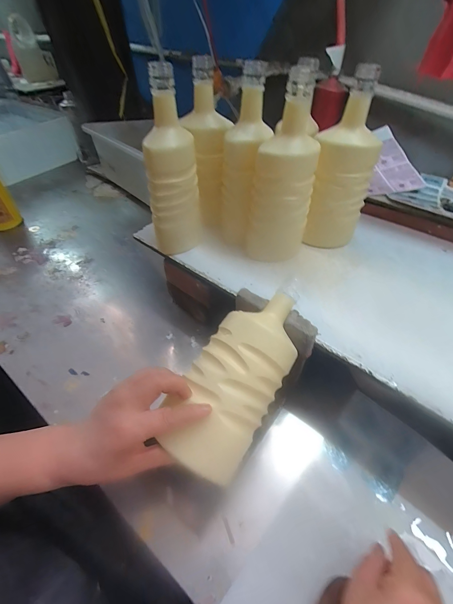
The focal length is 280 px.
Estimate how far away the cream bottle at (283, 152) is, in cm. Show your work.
Edges: (309, 59), (271, 262)
Real size ≈ 31.6 cm
Apparent size = sqrt((309 - 271)^2 + (262 - 59)^2) = 207 px
Distance = focal length * real size / apparent size = 280 * 31.6 / 207 = 42.7 cm
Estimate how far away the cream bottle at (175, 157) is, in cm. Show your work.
Edges: (158, 61), (178, 254)
Real size ≈ 31.1 cm
Apparent size = sqrt((178 - 158)^2 + (254 - 61)^2) = 194 px
Distance = focal length * real size / apparent size = 280 * 31.1 / 194 = 44.9 cm
